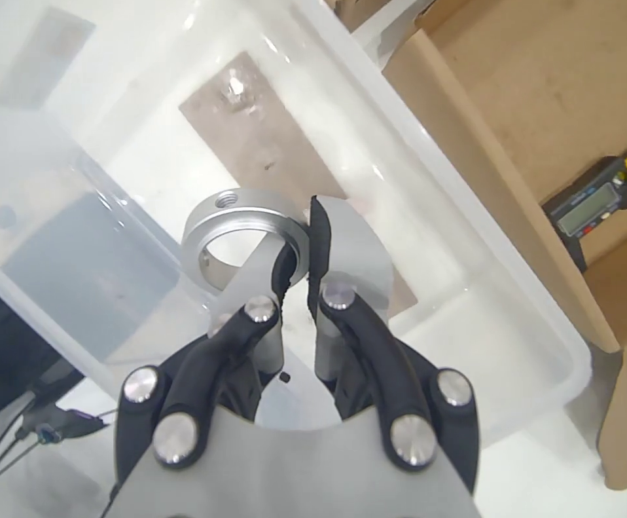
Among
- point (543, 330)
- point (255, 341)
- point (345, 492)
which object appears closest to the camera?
point (345, 492)

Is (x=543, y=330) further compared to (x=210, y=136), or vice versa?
(x=210, y=136)

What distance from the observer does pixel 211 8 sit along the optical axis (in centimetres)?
17.5

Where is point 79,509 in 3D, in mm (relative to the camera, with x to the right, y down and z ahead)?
(-1026, 1112, 1339)

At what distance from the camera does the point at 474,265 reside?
0.23 meters

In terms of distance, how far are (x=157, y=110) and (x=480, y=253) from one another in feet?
0.81

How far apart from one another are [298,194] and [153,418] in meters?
0.17

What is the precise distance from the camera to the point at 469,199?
0.12 meters

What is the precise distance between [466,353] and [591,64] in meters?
0.22

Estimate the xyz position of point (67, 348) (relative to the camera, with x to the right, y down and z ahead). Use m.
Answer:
(-0.119, 0.044, 0.148)

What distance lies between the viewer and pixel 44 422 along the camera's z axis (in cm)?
74.7

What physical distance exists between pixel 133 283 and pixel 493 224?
214 millimetres

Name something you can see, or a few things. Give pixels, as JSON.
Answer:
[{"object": "clear plastic bin", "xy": [472, 262]}, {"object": "silver metal ring", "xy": [230, 216]}]

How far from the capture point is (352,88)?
0.19m

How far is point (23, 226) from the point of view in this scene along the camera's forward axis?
16.3 cm

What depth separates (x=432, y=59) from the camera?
128 millimetres

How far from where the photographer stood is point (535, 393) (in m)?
0.16

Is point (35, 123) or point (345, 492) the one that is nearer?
point (345, 492)
